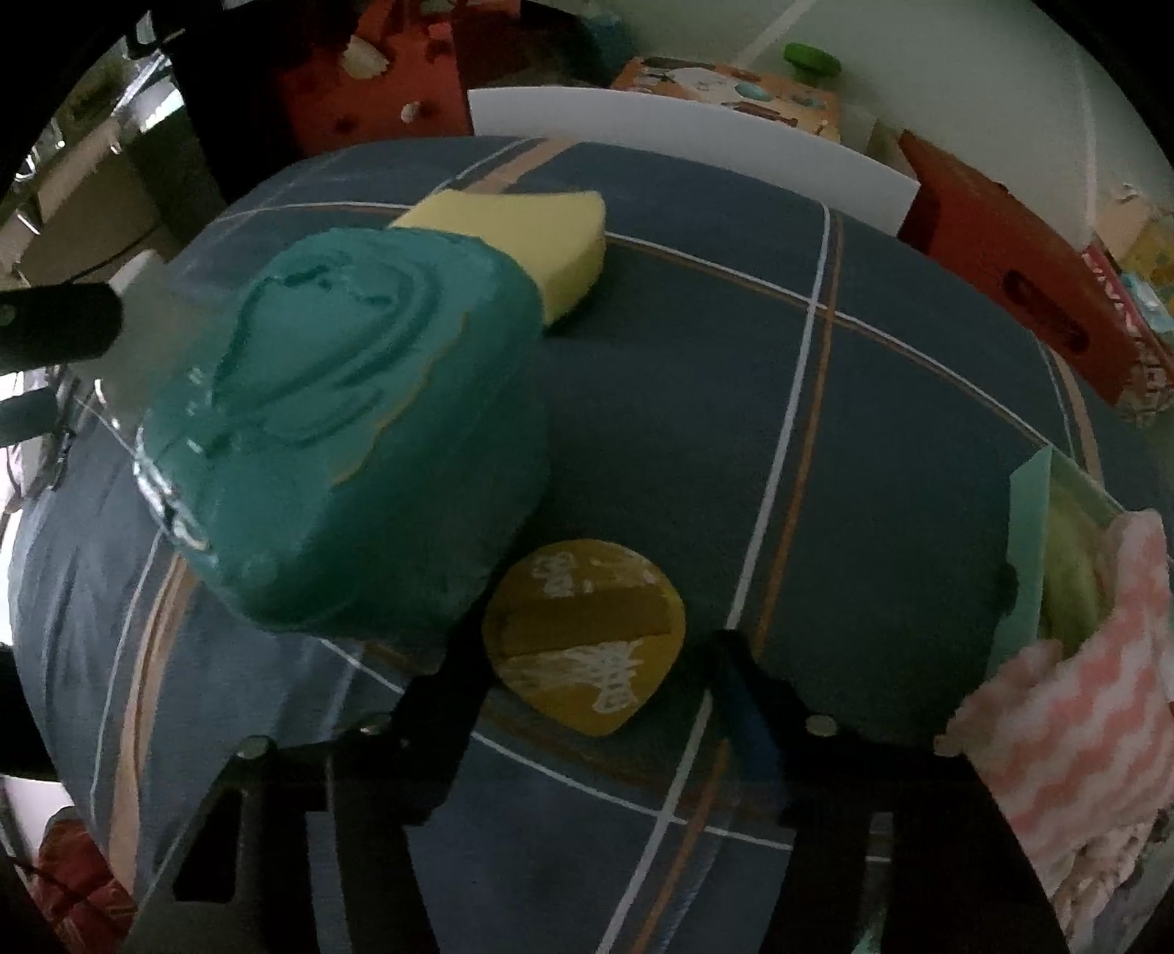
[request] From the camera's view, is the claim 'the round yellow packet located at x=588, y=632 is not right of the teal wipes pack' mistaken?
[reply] yes
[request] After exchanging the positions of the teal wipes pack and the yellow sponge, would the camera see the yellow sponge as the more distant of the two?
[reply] no
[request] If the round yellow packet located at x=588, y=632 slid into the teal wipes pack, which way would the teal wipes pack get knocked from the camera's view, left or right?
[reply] left
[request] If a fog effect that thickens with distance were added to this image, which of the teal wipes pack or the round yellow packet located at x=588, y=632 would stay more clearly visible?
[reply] the teal wipes pack
